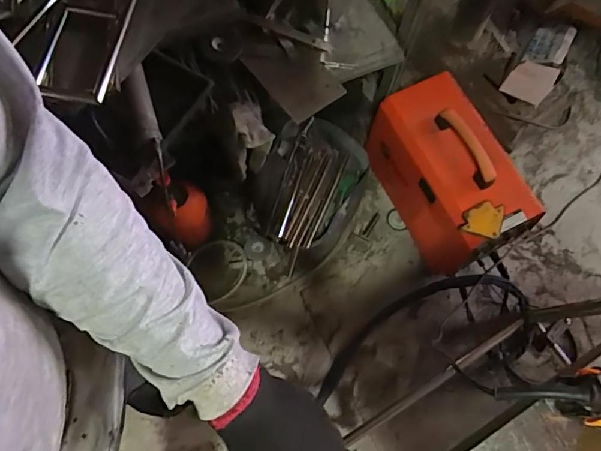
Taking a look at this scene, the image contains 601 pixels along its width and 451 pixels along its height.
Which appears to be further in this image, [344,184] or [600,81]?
[600,81]

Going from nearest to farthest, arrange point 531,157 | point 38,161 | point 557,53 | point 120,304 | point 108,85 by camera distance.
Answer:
point 38,161
point 120,304
point 108,85
point 557,53
point 531,157

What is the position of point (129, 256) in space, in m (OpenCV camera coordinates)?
(-0.120, 0.022, 0.323)

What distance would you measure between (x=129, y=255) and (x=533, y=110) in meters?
1.459

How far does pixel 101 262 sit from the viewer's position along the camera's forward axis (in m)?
0.313

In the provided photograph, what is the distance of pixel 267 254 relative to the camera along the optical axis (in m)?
1.411

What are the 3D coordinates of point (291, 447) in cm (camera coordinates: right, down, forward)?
(-0.7, 16.9, 35.0)

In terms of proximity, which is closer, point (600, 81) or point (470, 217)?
point (470, 217)

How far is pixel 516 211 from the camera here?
1.047 m

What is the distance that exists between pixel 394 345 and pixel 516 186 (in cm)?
55.8

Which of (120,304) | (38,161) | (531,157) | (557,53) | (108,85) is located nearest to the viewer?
(38,161)

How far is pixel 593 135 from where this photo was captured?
1.567 metres

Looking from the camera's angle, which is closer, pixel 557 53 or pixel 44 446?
pixel 44 446

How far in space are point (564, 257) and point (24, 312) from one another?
1486 mm

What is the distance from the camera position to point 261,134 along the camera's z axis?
3.394 ft

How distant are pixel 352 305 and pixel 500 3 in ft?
3.122

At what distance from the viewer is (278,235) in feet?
3.899

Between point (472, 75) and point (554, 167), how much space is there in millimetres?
411

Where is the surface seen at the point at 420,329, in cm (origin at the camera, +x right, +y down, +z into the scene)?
(34.5, 29.9, 132.3)

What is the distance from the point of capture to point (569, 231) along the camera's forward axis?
143.7 centimetres

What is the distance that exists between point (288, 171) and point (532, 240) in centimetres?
78.7

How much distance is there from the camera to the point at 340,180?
1.296 m

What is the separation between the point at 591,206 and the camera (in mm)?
1483
